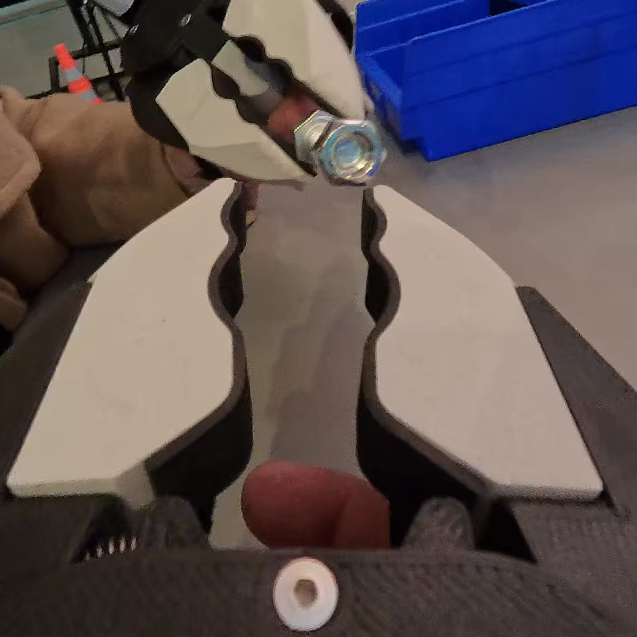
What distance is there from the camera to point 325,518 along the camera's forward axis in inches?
6.26

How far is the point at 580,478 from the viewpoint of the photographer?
0.230ft

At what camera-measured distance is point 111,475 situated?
68 mm

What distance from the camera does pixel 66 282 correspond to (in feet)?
1.332

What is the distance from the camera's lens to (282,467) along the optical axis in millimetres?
166

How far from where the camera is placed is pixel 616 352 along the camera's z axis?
0.800 ft

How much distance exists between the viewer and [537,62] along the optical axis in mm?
367

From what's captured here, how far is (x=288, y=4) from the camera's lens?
177 mm

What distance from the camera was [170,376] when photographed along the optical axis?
0.079m

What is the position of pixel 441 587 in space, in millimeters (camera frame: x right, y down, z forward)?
(11, 24, 57)
